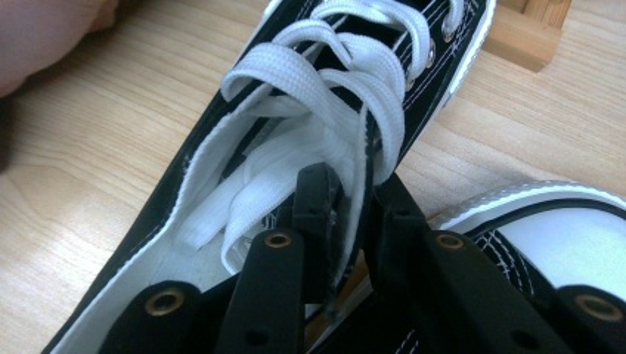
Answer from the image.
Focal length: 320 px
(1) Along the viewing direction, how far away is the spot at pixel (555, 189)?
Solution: 4.4 inches
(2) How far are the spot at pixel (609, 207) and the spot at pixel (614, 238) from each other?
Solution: 0.4 inches
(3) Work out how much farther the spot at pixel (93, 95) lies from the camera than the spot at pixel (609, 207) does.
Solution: 2.0 inches
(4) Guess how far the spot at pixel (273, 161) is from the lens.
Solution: 3.9 inches
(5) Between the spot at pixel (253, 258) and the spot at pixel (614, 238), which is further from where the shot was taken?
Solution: the spot at pixel (614, 238)
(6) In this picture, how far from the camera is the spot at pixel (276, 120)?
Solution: 4.0 inches
